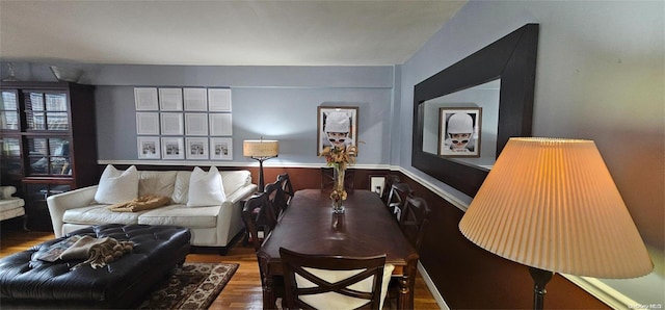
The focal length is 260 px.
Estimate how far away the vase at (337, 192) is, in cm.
215.2
